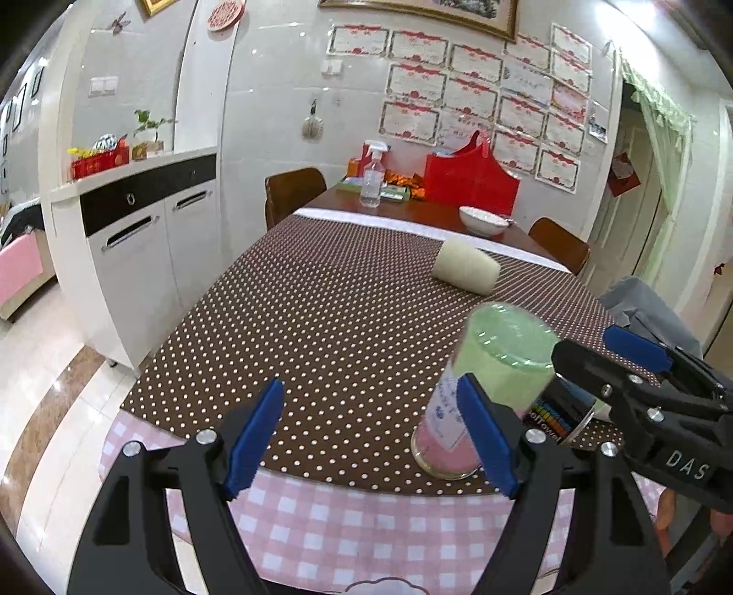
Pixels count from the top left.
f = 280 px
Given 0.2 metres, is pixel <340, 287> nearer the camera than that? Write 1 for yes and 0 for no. 0
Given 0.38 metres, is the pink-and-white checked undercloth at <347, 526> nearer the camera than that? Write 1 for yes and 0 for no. 1
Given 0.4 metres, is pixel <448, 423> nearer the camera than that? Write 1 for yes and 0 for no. 1
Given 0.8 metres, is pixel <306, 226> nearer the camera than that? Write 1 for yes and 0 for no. 1
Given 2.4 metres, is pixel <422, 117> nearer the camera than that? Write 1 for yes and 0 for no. 1
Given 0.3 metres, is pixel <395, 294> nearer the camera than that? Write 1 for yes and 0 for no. 0
